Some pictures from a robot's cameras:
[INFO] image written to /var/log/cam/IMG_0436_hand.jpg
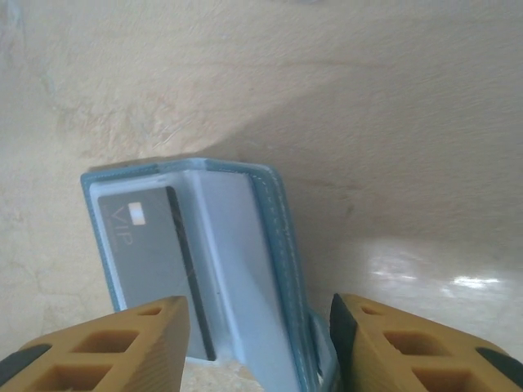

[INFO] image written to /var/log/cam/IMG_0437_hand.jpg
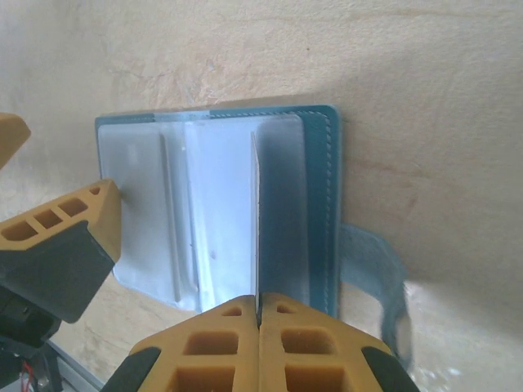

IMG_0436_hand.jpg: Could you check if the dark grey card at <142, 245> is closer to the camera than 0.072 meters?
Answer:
No
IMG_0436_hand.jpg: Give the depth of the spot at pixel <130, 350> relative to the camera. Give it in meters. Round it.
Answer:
0.06 meters from the camera.
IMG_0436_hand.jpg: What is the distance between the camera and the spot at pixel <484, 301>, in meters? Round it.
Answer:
It's roughly 0.11 meters from the lens.
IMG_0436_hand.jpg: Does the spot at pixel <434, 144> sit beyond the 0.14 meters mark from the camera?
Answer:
No
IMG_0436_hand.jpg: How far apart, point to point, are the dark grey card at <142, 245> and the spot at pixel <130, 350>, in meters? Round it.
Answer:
Roughly 0.10 meters.
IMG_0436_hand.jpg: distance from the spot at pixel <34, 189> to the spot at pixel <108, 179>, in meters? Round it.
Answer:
Roughly 0.08 meters.
